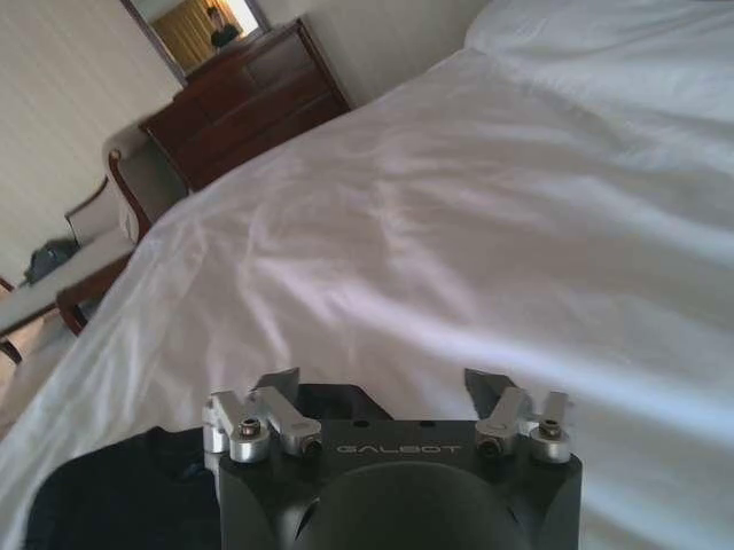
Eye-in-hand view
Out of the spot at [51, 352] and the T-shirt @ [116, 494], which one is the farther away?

the spot at [51, 352]

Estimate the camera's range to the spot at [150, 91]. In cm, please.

299.8 centimetres

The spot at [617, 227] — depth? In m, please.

0.387 metres

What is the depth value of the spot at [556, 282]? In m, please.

0.365 metres

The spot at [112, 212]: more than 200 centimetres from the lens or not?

yes

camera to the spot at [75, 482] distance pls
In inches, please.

17.6 inches

